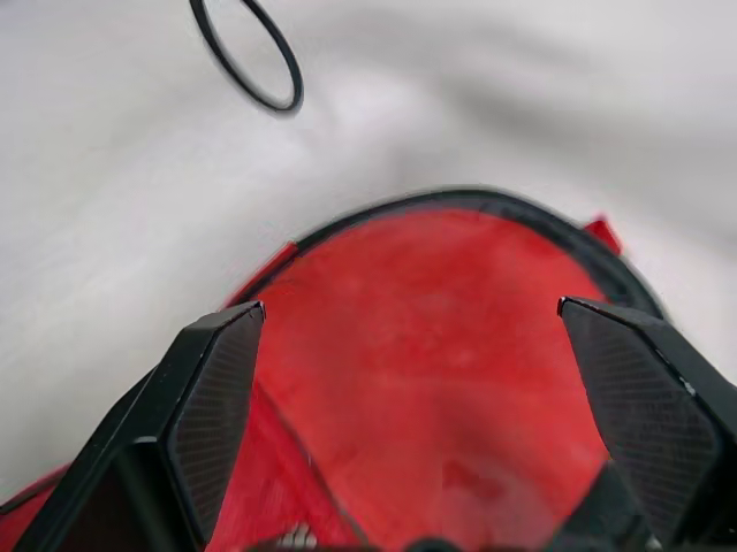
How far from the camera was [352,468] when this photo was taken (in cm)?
16.3

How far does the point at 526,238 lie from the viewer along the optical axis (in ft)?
0.681

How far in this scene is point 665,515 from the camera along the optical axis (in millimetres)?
68

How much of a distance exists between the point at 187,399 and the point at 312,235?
16.9 cm

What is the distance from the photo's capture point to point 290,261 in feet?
0.710

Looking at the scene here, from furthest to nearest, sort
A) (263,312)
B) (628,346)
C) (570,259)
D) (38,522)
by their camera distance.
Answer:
(570,259)
(263,312)
(628,346)
(38,522)

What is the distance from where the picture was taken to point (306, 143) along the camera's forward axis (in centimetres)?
28.9

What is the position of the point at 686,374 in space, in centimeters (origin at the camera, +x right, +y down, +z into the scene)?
(4.7, 1.4, 6.6)

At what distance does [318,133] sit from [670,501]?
0.268 metres

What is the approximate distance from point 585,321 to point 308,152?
226mm

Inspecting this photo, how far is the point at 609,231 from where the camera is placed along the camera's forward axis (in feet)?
0.716

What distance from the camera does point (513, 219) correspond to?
214 millimetres

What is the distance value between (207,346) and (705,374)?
0.076 metres

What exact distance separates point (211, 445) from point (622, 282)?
180 mm

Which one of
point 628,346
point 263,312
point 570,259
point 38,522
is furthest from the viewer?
point 570,259

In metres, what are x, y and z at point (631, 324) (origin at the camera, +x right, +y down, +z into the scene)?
(0.046, 0.008, 0.077)

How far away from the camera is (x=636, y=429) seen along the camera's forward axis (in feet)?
0.246

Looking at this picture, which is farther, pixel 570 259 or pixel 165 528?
pixel 570 259

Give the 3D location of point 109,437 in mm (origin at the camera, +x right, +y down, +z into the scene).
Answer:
(-33, 21, 59)

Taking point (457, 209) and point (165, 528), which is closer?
point (165, 528)

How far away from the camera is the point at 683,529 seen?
65 mm

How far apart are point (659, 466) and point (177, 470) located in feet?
0.233
